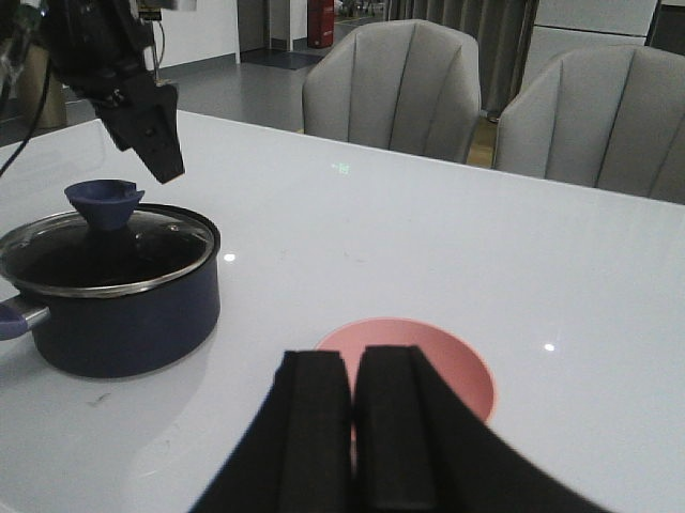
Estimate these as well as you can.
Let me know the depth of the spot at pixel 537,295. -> The camera is 578 mm from the spot at pixel 537,295.
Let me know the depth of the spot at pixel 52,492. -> The camera is 352 mm from the spot at pixel 52,492.
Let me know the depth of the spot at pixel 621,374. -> The camera is 474 mm from the spot at pixel 621,374.
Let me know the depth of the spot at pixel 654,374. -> The camera is 476 mm from the spot at pixel 654,374.
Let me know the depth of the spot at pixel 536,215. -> The camera is 753 mm from the spot at pixel 536,215.
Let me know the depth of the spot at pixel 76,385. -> The camera is 438 mm from the spot at pixel 76,385.
